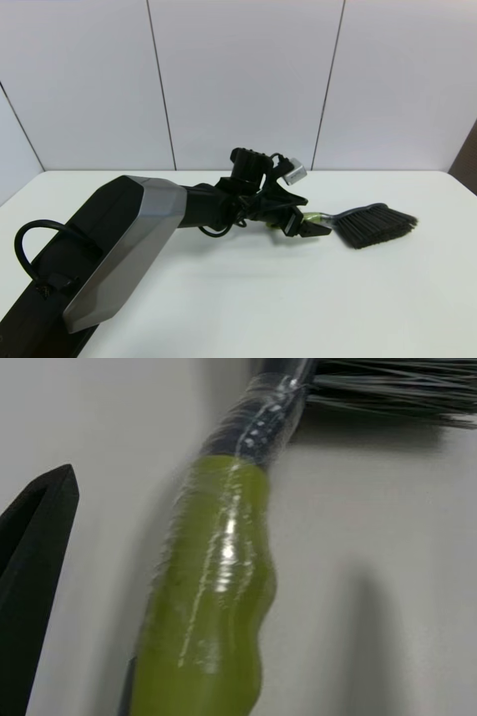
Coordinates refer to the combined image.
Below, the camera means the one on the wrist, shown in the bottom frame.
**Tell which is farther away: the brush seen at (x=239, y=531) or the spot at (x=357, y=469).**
My answer is the spot at (x=357, y=469).

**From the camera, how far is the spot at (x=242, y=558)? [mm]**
Approximately 123 mm.

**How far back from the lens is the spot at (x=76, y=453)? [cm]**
Somewhere near 17.0 cm.

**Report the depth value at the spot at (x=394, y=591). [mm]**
I'd say 160 mm.

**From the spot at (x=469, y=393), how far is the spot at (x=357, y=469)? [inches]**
Approximately 1.7 in.

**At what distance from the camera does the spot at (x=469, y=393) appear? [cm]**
The camera is 16.8 cm from the spot at (x=469, y=393).

